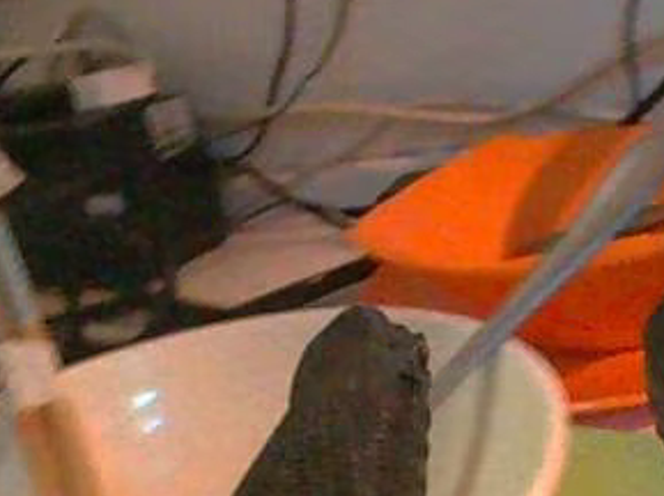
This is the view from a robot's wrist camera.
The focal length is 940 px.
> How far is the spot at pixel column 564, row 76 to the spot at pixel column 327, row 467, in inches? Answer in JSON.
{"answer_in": 18.7}
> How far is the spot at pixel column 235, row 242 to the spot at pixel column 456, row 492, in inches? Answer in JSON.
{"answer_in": 18.1}
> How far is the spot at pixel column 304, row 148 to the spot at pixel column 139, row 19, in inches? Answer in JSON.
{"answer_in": 6.1}
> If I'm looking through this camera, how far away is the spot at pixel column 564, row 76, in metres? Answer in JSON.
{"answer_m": 0.514}
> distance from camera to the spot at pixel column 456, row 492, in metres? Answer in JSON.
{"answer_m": 0.186}
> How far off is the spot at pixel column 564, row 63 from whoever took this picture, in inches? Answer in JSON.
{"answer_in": 20.1}
